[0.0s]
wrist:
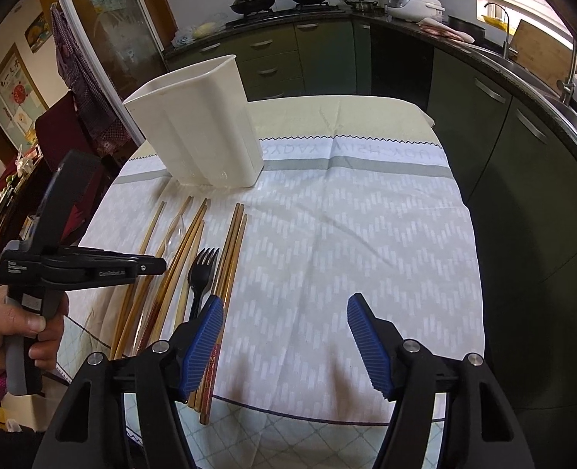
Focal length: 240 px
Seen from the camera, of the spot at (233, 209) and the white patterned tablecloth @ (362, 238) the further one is the spot at (233, 209).
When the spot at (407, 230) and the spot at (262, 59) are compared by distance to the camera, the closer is the spot at (407, 230).
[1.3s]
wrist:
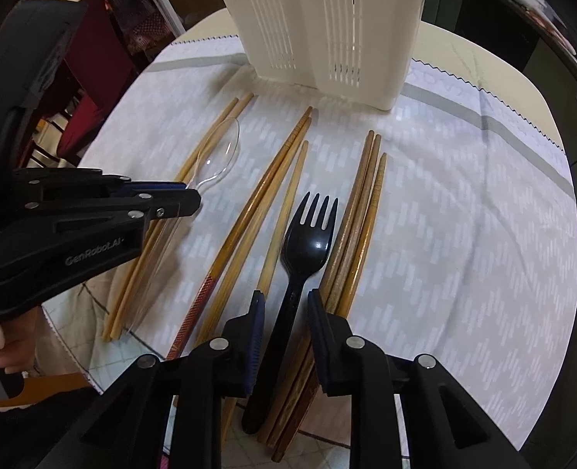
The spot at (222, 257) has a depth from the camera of 149 millimeters.
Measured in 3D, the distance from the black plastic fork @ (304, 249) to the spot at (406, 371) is 87 millimeters.
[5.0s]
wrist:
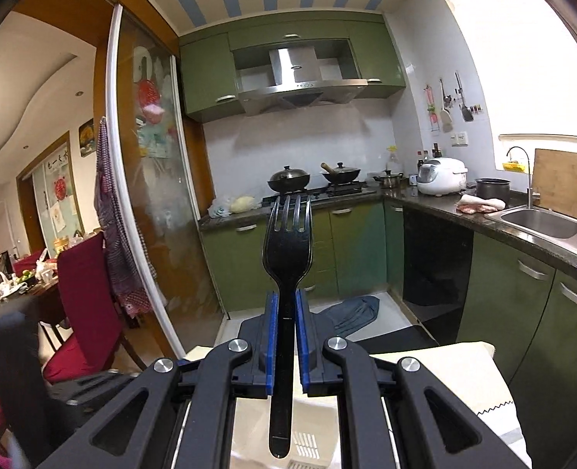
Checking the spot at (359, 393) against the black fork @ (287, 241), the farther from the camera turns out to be the black fork @ (287, 241).
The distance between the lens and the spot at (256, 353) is 79 millimeters.
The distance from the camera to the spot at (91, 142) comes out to 1804 millimeters.
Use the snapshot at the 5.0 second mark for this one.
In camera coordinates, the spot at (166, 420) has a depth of 46 millimeters.
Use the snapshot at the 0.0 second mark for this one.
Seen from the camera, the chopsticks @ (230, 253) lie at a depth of 245 millimeters.
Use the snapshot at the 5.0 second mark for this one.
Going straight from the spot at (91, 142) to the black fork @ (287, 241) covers 2923 millimeters.
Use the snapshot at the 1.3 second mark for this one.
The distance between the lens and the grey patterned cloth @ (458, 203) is 136 millimeters.
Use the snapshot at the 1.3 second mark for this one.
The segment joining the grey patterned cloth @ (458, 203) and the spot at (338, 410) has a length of 160 millimeters.
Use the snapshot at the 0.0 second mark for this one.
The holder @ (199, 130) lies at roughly 222 millimeters from the camera.
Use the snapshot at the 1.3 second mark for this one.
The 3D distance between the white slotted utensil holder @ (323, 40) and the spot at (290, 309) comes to 178 millimeters.
